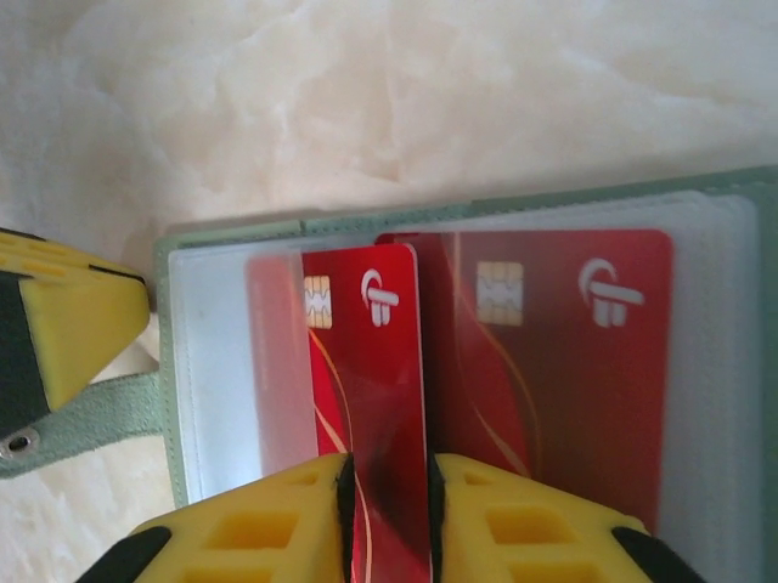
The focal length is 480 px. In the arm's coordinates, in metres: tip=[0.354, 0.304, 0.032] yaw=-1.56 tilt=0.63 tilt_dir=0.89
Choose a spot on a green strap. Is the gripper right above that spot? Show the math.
Green strap: pixel (114, 409)
Spot straight below the gripper: (392, 477)
Error right in the image ≈ -0.106 m
Error up in the image ≈ -0.005 m (as if seen from straight overhead; perspective puts the point's pixel above the landing spot)
Image right, in the arm's axes = (cos(yaw), sin(yaw)) = (cos(-1.56), sin(-1.56)) = (0.011, -1.000)
Image up, in the arm's axes = (-sin(yaw), cos(yaw)) = (1.000, 0.011)
Move = error right · image right + error up · image up = -0.106 · (0.011, -1.000) + (-0.005) · (1.000, 0.011) = (-0.006, 0.106) m
New position = tip + move = (0.354, 0.304) + (-0.006, 0.106) = (0.348, 0.410) m
Distance to move = √((-0.006)² + 0.106²) = 0.106 m
Lined up (within 0.02 m)? 0.106 ≥ 0.02, so no
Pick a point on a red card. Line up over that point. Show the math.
Red card: pixel (547, 322)
Spot straight below the gripper: (392, 477)
Error right in the image ≈ 0.027 m
Error up in the image ≈ 0.031 m
Image right, in the arm's axes = (cos(yaw), sin(yaw)) = (cos(-1.56), sin(-1.56)) = (0.011, -1.000)
Image up, in the arm's axes = (-sin(yaw), cos(yaw)) = (1.000, 0.011)
Move = error right · image right + error up · image up = 0.027 · (0.011, -1.000) + 0.031 · (1.000, 0.011) = (0.031, -0.027) m
New position = tip + move = (0.354, 0.304) + (0.031, -0.027) = (0.385, 0.277) m
Distance to move = √(0.031² + (-0.027)²) = 0.041 m
Lined up before the move (within 0.02 m)? 0.041 ≥ 0.02, so no
